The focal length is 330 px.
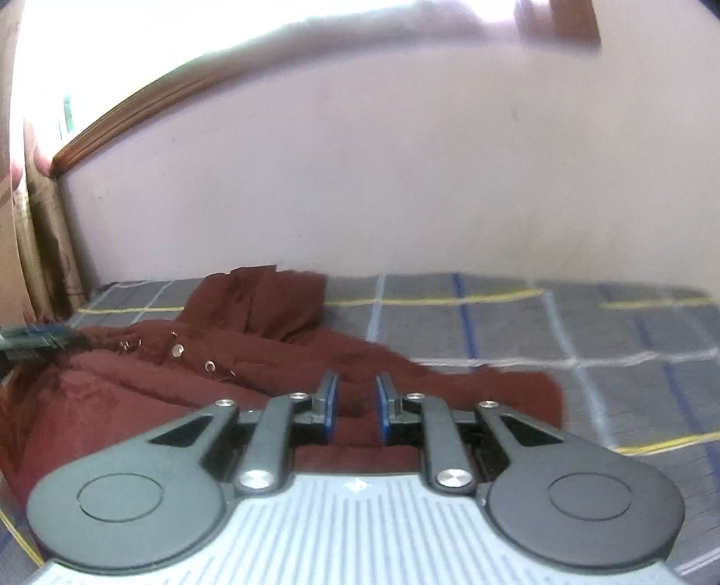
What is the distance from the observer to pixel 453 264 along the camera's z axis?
46.8 centimetres

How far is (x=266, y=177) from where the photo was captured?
44.7 cm

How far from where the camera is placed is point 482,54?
311 mm

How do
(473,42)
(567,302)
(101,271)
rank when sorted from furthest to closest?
(101,271), (567,302), (473,42)

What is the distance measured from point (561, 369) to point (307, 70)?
478mm

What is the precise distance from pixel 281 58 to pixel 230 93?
0.317 ft

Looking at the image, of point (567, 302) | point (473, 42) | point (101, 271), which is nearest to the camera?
point (473, 42)

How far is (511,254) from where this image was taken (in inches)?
17.42

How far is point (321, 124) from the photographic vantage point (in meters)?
0.394

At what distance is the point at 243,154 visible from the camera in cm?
43.4

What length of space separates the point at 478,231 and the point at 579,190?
165 mm

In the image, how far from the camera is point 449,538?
4.5 centimetres

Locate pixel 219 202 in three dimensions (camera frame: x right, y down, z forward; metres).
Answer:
(-0.236, -0.173, 0.482)

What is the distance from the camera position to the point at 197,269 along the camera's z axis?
0.562 metres

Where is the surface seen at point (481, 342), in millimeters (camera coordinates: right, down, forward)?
(134, 38, 373)

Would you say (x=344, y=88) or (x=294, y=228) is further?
(x=294, y=228)

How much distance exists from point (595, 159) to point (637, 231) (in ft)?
0.442

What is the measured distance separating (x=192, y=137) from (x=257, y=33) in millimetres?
196

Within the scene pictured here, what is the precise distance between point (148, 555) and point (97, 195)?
2.600 ft

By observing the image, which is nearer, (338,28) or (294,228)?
(338,28)

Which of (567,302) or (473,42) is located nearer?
(473,42)

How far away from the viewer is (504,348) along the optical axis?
0.356 metres

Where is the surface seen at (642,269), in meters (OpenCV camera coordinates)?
(0.445, -0.065, 0.401)
